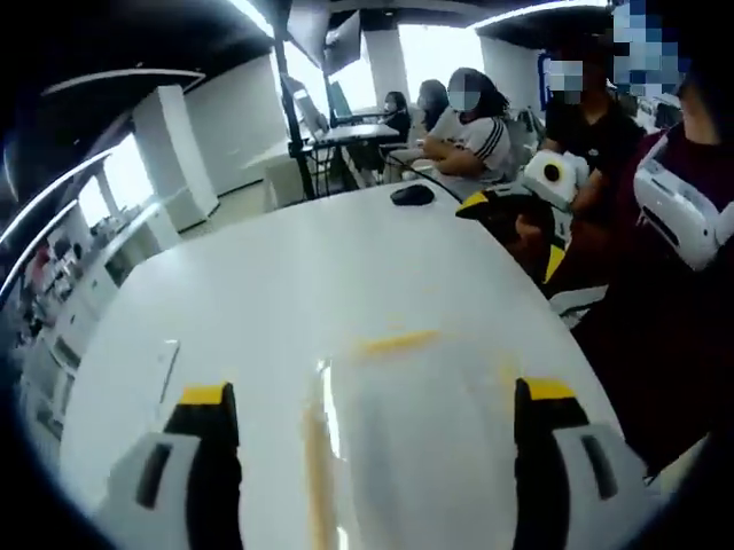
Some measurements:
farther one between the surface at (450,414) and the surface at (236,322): the surface at (236,322)
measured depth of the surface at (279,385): 244 mm
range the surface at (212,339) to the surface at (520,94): 5985 mm
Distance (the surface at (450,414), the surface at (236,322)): 323 mm
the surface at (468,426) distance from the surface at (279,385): 208 mm
